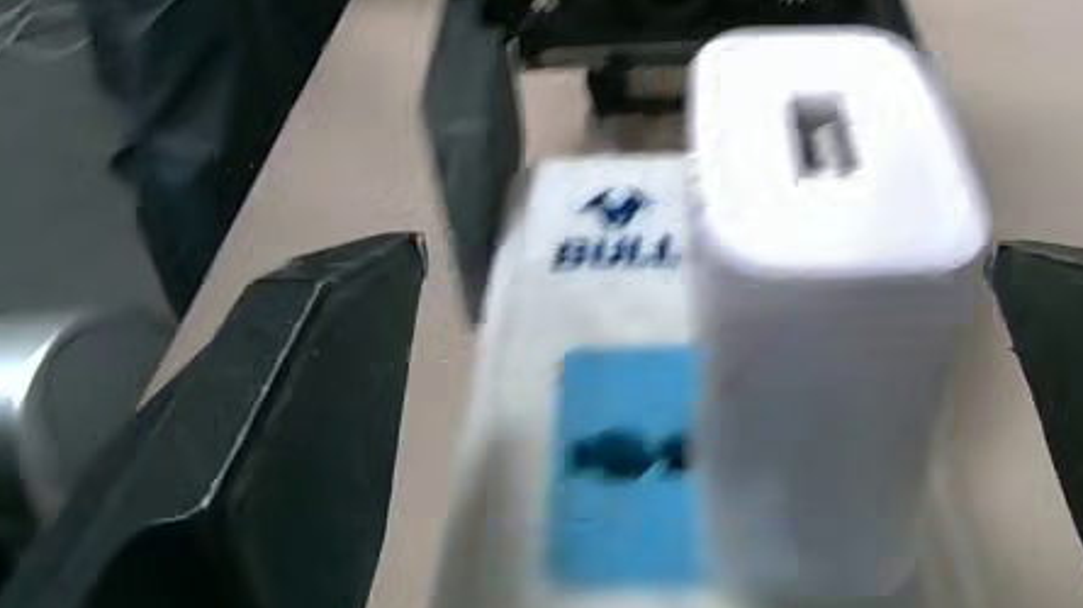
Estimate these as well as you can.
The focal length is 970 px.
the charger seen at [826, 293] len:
2.3in
